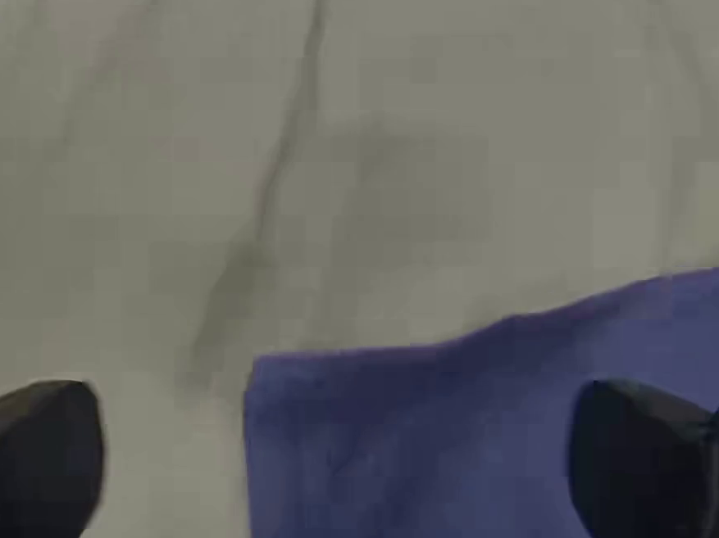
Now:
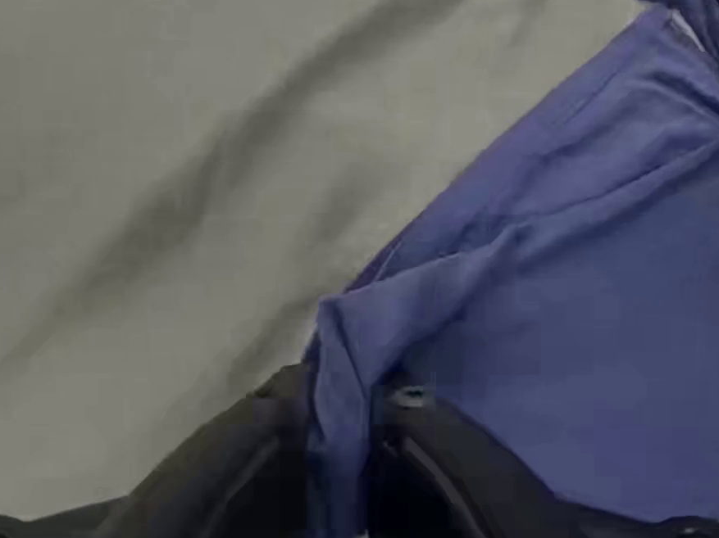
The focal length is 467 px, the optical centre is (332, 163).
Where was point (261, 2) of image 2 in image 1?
[193, 473]
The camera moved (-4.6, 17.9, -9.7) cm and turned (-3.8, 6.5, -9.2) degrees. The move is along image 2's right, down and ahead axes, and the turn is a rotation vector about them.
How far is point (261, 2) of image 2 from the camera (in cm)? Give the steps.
Match in image 1: (193, 473)
Lens distortion: too large to triangulate
Estimated depth ≈ 23.7 cm
